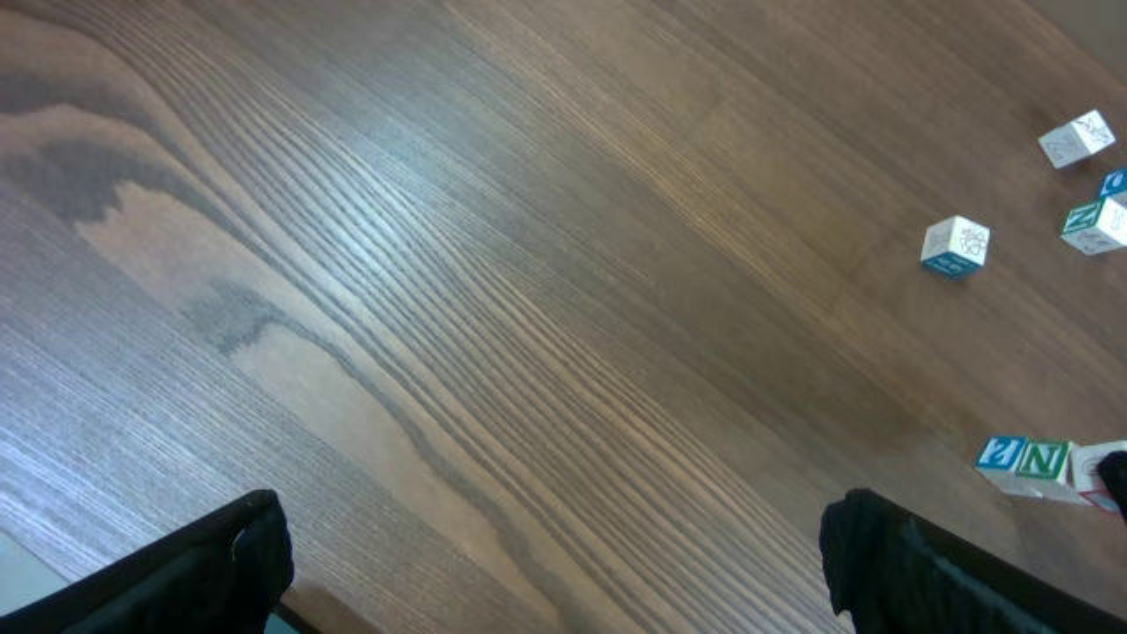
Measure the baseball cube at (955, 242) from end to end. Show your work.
Physical size ~ 4.7 cm
Opposite edges: (949, 277), (961, 216)
Size in the image = sqrt((961 - 949)**2 + (277 - 216)**2) = 62 px
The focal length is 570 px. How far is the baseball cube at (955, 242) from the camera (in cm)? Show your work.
Depth = focal length * physical size / size in the image = 570 * 4.7 / 62 = 43.2 cm
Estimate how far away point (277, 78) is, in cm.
38.6
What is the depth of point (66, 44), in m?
0.368
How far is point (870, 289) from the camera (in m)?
0.431
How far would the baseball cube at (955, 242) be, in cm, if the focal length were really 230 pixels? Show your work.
Depth = focal length * physical size / size in the image = 230 * 4.7 / 62 = 17.4 cm
